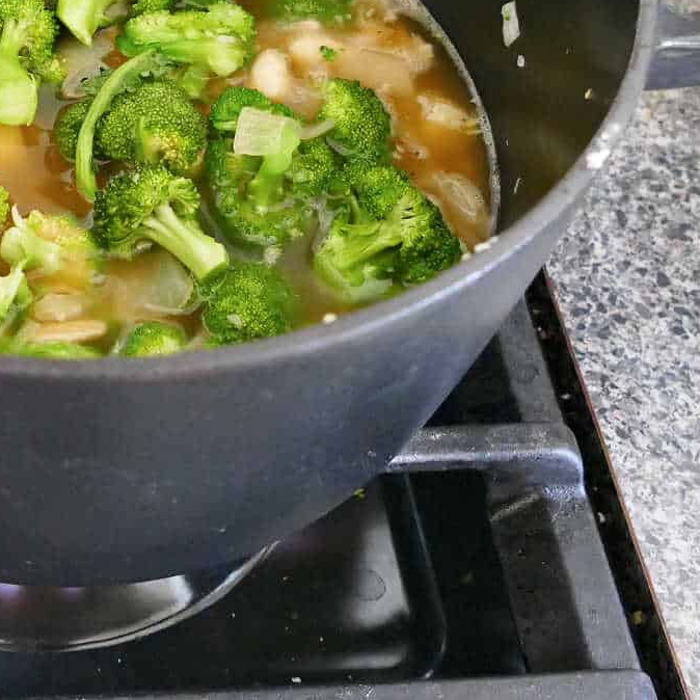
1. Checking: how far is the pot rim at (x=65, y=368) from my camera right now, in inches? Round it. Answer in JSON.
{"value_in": 15}
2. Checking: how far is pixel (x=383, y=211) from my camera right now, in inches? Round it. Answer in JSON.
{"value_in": 20}
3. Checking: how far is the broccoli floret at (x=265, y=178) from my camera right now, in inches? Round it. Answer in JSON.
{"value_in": 21}
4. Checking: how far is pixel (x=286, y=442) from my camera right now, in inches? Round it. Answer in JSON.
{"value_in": 16}
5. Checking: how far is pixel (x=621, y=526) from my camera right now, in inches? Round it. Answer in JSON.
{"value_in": 19}
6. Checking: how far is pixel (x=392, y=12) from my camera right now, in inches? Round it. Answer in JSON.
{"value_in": 24}
